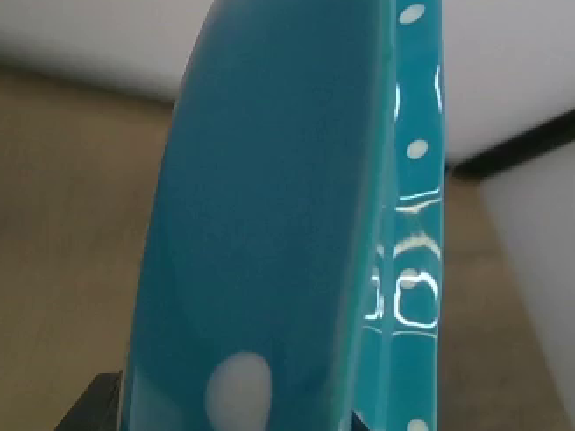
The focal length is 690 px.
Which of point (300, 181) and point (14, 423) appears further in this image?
point (14, 423)

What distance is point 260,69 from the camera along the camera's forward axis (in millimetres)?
78

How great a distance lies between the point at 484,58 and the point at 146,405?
58.6 centimetres

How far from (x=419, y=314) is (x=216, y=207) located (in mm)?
135

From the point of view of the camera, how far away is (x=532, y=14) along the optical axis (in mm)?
553

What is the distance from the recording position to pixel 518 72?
2.172ft

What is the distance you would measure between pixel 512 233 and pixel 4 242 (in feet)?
2.280

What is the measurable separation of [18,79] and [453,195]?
0.546 m

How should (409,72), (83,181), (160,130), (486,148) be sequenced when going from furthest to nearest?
(486,148)
(160,130)
(83,181)
(409,72)

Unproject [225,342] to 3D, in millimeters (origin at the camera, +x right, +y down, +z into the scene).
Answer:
(-6, 13, 71)

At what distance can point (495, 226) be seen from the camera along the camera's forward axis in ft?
2.982

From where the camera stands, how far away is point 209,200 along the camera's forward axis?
0.075 metres

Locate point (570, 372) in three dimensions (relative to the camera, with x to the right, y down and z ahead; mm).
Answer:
(322, 178, 844)

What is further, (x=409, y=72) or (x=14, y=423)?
(x=14, y=423)

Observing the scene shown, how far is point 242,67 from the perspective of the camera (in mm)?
78

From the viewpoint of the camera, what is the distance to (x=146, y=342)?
0.244 ft

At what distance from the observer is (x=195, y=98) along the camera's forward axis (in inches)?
3.15

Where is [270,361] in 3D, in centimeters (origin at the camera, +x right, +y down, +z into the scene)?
(-0.2, 1.4, 6.9)

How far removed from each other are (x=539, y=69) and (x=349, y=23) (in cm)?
64.5

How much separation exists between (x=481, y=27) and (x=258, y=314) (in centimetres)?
52.5

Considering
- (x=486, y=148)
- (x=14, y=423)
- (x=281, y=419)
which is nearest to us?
(x=281, y=419)

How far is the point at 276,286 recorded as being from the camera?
0.070 meters

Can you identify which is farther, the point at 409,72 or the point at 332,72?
the point at 409,72
